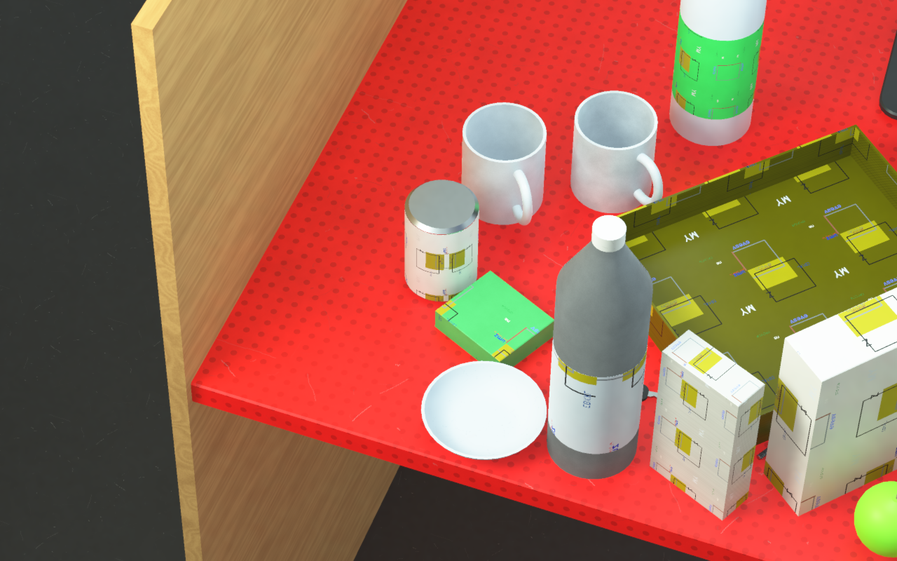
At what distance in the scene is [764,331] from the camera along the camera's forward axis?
2.799 m

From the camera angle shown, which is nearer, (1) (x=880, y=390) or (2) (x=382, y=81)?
(1) (x=880, y=390)

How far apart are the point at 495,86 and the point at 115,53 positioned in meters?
1.331

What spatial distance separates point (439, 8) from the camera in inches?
122.39

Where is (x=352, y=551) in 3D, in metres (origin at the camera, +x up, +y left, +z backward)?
(-0.350, 0.124, -3.598)

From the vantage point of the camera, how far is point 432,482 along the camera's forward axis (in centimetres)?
370.0

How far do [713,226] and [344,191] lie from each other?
387mm

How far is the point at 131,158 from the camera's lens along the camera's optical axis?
13.406ft

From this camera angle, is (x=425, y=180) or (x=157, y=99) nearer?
(x=157, y=99)

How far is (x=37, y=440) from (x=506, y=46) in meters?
1.025

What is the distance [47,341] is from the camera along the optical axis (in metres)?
3.854

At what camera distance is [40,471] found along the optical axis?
12.155ft

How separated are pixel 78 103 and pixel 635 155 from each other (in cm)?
151.4

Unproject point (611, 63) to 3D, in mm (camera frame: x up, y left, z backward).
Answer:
(238, -179, -3054)

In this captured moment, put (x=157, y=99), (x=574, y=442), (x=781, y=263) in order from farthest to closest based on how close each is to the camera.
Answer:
(x=781, y=263) > (x=574, y=442) > (x=157, y=99)

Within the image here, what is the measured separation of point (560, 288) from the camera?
8.277ft

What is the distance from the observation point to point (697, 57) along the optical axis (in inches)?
113.61
